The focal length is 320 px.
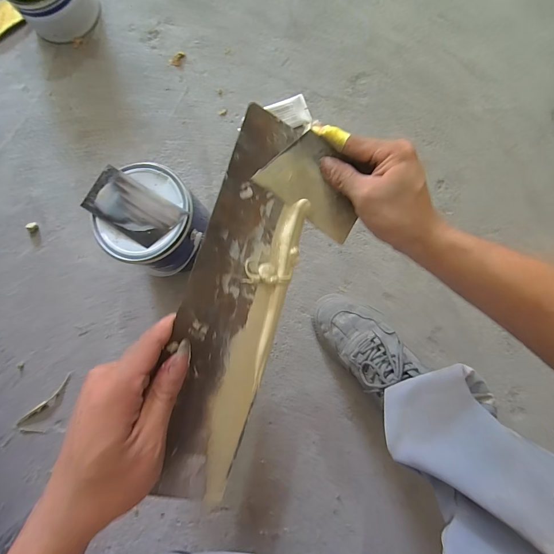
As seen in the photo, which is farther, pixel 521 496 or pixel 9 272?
pixel 9 272

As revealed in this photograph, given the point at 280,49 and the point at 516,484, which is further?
the point at 280,49

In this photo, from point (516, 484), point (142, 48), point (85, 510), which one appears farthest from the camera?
point (142, 48)

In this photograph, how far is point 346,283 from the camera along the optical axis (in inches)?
23.36

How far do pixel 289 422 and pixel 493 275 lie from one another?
43.5 centimetres

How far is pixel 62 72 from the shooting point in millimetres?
658

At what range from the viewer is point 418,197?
0.267 metres

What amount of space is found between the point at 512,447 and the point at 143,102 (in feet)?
2.487

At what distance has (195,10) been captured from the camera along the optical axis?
25.41 inches

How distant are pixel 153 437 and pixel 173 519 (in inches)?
19.16

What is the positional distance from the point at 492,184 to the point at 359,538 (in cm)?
64.7

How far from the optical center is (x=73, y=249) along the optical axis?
2.010ft

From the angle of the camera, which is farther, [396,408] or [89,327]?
[89,327]

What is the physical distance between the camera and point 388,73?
0.609 meters

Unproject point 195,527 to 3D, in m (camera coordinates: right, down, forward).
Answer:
(-0.137, 0.416, 0.574)

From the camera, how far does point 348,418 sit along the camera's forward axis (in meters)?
0.575

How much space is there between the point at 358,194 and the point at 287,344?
0.369 m

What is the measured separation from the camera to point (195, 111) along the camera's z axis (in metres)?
0.630

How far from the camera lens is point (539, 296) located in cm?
25.1

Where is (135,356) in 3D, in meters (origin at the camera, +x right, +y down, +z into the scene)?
(-0.095, 0.052, 0.220)

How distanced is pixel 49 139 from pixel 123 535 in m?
0.755

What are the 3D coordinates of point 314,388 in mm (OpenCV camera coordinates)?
(64, 190, 583)

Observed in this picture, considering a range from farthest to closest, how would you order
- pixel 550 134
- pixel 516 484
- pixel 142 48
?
pixel 142 48, pixel 550 134, pixel 516 484
